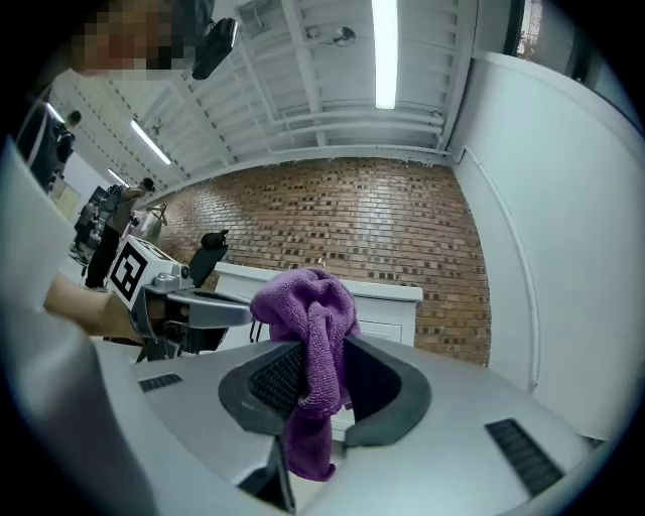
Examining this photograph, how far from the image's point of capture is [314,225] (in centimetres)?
133.3

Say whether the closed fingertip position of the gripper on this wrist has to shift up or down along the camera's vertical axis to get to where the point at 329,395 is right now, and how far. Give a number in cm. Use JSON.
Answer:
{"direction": "down", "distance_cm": 3.0}

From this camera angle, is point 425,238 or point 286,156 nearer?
point 425,238

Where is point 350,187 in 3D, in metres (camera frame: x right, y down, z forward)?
(0.257, -0.715, 1.447)

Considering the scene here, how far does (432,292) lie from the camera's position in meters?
0.927

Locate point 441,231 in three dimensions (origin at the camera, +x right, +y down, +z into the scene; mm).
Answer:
(984, -232, 1091)

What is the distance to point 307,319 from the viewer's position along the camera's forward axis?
9.6cm

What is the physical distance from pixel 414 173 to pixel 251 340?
1996 mm

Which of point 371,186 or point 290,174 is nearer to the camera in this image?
point 371,186

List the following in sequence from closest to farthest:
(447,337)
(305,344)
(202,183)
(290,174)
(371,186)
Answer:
1. (305,344)
2. (447,337)
3. (371,186)
4. (290,174)
5. (202,183)

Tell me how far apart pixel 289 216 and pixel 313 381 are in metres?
1.479

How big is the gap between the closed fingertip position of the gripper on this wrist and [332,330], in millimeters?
17

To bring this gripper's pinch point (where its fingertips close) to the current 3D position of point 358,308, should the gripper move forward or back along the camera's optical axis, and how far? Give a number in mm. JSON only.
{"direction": "forward", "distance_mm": 457}

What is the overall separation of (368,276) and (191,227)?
240.8cm

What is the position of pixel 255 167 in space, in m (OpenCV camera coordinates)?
(-1.038, -1.368, 1.981)

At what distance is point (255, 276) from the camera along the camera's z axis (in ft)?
2.154

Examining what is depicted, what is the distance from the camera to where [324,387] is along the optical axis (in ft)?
0.251

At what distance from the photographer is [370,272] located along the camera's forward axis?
107.6 centimetres

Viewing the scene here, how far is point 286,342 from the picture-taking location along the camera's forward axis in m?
0.091

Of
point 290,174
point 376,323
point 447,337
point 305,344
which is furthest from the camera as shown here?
point 290,174

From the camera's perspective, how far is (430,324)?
851mm

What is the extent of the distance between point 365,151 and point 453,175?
3.591ft

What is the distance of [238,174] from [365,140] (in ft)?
6.412

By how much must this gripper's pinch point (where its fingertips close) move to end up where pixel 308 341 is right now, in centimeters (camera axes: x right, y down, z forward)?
(-0.3, 0.0, -1.6)

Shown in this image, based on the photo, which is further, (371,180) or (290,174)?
(290,174)

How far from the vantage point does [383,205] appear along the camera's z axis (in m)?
1.293

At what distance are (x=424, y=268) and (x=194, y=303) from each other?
1238mm
